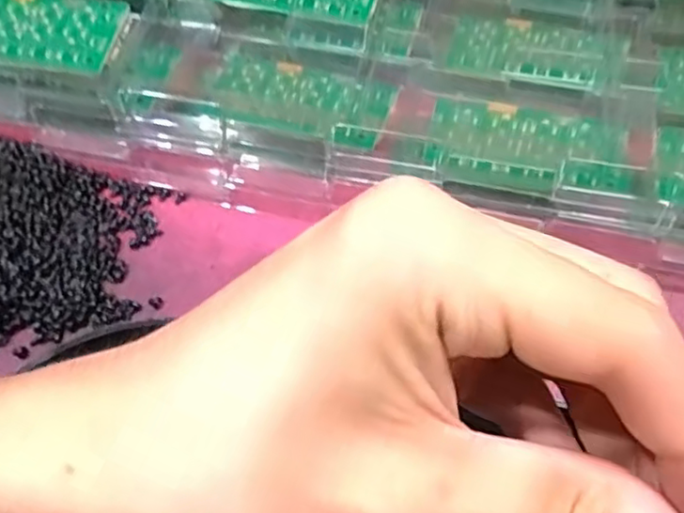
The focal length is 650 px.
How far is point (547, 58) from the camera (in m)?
0.350
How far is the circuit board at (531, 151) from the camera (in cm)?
31.6
